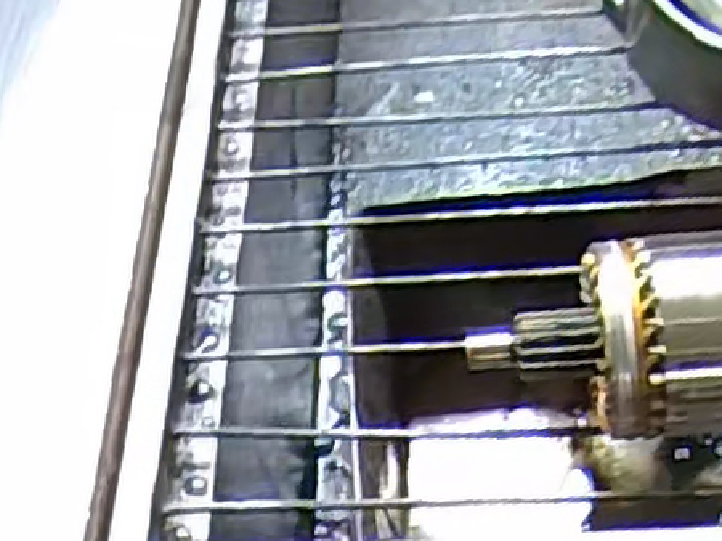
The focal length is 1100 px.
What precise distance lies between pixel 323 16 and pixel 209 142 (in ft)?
0.260

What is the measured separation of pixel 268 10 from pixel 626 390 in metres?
0.244

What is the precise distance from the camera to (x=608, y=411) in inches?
12.04

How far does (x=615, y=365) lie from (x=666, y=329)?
1.9cm

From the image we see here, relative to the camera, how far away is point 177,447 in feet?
1.167

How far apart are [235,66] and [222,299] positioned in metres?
0.112

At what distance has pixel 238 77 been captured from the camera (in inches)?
17.24

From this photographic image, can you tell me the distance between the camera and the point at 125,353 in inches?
14.22

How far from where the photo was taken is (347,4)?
461mm

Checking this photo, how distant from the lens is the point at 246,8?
0.468 m

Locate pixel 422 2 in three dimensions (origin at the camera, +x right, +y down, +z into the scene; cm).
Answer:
(2.6, -11.2, 45.7)

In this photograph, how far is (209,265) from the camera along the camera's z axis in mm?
406

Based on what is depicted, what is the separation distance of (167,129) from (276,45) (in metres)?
0.072

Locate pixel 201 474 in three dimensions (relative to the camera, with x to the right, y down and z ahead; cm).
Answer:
(-5.0, 6.4, 35.5)

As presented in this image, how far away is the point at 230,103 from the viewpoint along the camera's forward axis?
0.447 meters

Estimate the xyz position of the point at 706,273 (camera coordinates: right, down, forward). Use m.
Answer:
(0.098, 0.001, 0.304)

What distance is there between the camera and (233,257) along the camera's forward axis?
407 millimetres
